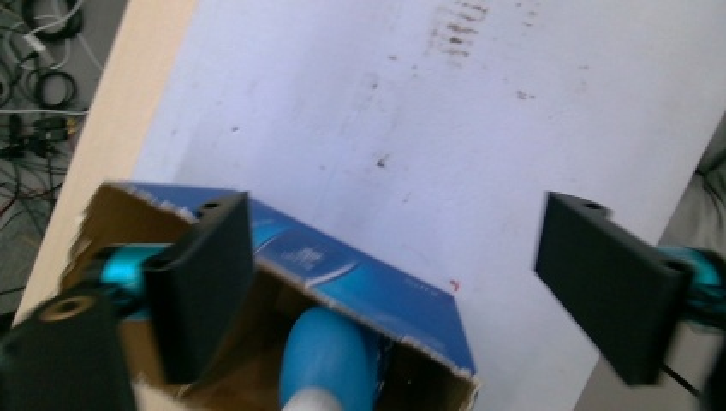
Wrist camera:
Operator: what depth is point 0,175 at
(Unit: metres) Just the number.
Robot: 1.125
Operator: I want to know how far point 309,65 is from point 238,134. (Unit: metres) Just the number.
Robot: 0.098
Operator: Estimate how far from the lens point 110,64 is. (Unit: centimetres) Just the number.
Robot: 39.3
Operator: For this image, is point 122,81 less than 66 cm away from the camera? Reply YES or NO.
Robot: YES
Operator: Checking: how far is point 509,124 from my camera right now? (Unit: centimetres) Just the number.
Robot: 34.0
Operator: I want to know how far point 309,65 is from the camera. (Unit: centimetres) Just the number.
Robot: 36.2
